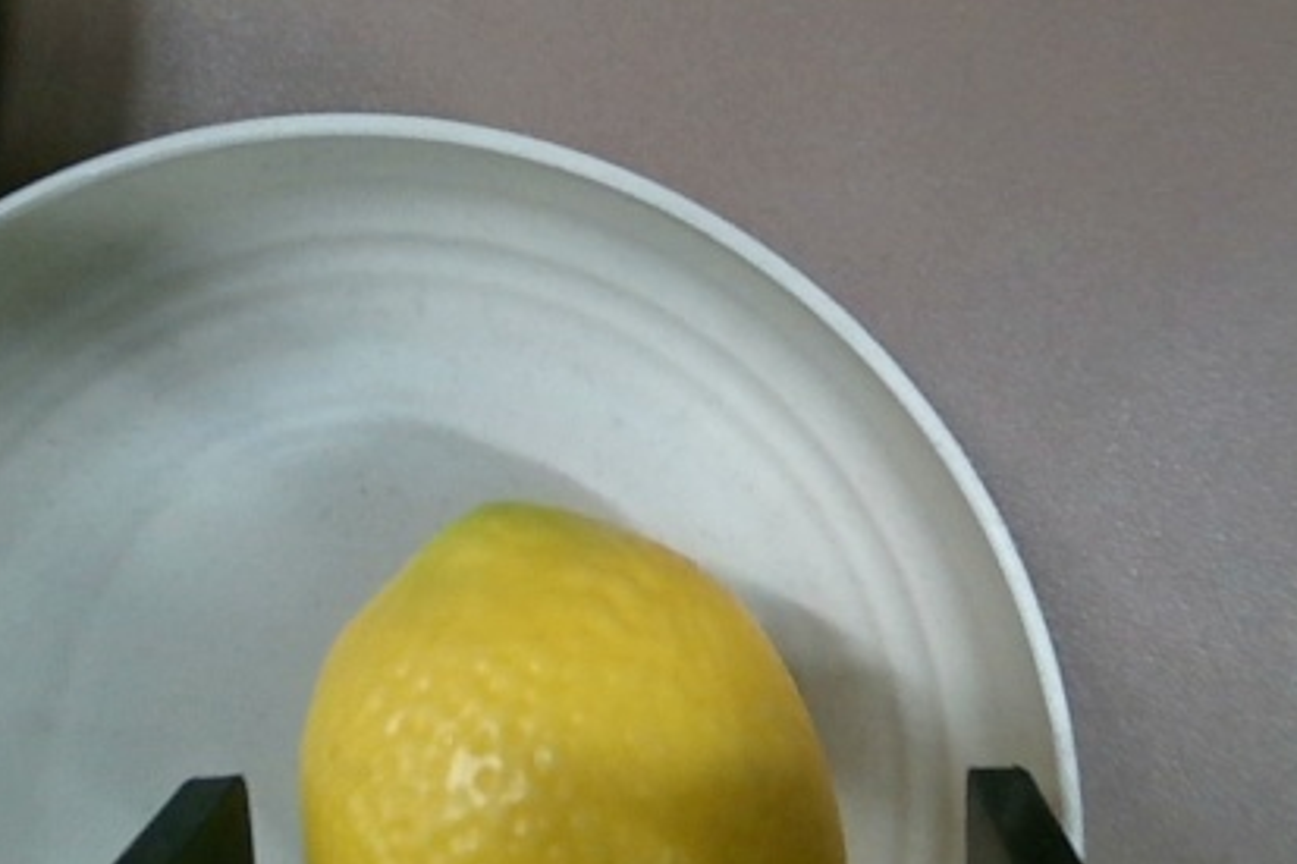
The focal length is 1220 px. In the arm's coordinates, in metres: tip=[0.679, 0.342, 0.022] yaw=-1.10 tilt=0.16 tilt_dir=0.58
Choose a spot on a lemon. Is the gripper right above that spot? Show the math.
Lemon: at (576, 840)
Going straight down, the gripper lands at: (611, 790)
Offset right in the image ~ 0.000 m
Offset up in the image ~ 0.008 m, ignoring height (the point only appears below the landing spot because of the viewpoint)
Image right, in the arm's axes = (cos(yaw), sin(yaw)) = (cos(-1.10), sin(-1.10)) = (0.454, -0.891)
Image up, in the arm's axes = (-sin(yaw), cos(yaw)) = (0.891, 0.454)
Move = offset right * image right + offset up * image up = 0.000 * (0.454, -0.891) + 0.008 * (0.891, 0.454) = (0.007, 0.004) m
Goal = tip + move = (0.679, 0.342) + (0.007, 0.004) = (0.686, 0.346) m
Distance to move = sqrt(0.007**2 + 0.004**2) = 0.008 m
Lined up (within 0.02 m)? 0.008 < 0.02, so yes
